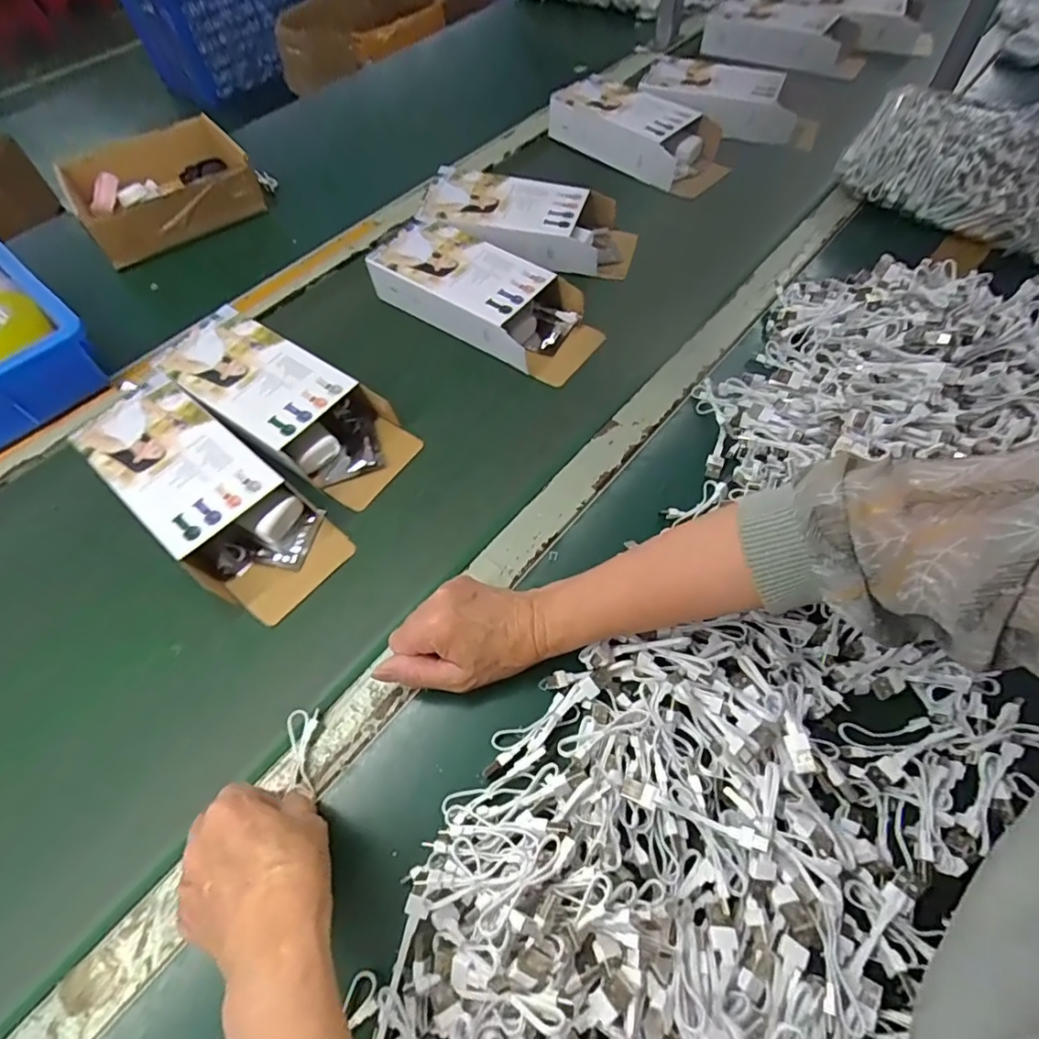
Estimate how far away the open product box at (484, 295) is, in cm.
60.0
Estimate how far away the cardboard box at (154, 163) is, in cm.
74.7
